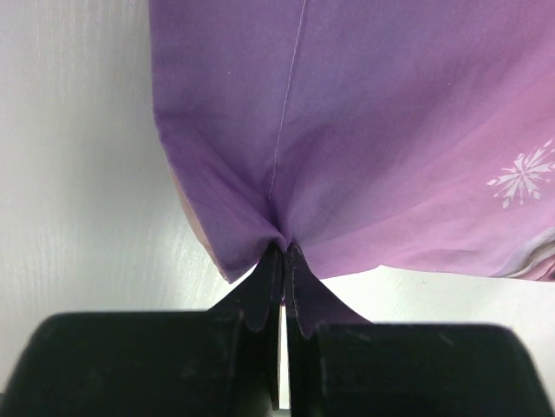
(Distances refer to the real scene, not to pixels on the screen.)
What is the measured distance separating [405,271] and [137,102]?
0.161 meters

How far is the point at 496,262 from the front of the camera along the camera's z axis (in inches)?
7.58

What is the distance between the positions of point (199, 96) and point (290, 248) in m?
0.067

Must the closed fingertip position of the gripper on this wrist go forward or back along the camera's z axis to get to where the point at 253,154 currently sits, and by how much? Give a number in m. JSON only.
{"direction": "back", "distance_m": 0.022}

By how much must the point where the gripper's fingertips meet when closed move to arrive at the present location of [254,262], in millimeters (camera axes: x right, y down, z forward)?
(-12, 2, -16)

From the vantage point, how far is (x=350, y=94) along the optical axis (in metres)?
0.120

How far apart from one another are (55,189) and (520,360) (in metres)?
0.160

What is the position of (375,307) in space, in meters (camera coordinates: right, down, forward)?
(0.060, 0.063, 0.215)

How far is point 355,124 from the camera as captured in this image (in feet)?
0.412

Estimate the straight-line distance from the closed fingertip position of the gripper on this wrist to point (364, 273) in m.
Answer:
0.065

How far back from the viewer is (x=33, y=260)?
16.0 cm

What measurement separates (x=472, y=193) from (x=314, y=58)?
0.314 ft

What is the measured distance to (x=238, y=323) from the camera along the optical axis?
0.125 ft

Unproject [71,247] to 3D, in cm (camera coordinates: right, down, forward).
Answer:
(-9.9, 1.8, 15.8)

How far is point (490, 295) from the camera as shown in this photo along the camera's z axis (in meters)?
0.218

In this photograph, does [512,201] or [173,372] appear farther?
[512,201]

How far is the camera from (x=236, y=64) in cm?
11.3

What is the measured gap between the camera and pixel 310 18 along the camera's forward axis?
10.9 centimetres

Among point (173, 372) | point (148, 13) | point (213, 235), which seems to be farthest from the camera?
point (213, 235)

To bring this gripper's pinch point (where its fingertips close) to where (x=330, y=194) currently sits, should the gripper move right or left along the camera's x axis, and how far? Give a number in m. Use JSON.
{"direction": "right", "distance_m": 0.019}

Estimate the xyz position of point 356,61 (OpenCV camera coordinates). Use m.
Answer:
(0.026, -0.051, 0.115)

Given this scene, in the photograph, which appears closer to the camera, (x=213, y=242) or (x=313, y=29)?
(x=313, y=29)

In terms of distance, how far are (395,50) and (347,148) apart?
0.122 ft

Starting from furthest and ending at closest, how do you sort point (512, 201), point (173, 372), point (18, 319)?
point (18, 319) → point (512, 201) → point (173, 372)

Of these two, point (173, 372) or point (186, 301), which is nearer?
point (173, 372)

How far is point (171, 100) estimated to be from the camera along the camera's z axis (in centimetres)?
11.7

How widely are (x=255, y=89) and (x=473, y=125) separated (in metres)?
0.086
